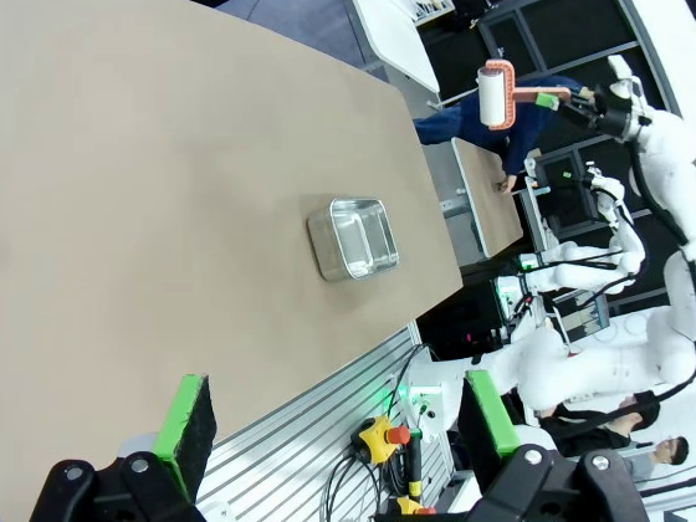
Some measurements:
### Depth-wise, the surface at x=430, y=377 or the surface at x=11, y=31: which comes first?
The surface at x=11, y=31.

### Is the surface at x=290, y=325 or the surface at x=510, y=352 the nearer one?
The surface at x=290, y=325.

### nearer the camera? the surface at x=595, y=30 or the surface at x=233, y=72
The surface at x=233, y=72.

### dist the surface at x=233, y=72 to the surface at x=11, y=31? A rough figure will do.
~35 cm.

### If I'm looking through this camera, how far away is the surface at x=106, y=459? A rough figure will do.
~34 cm.

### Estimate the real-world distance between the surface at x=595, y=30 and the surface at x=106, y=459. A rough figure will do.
~507 cm.

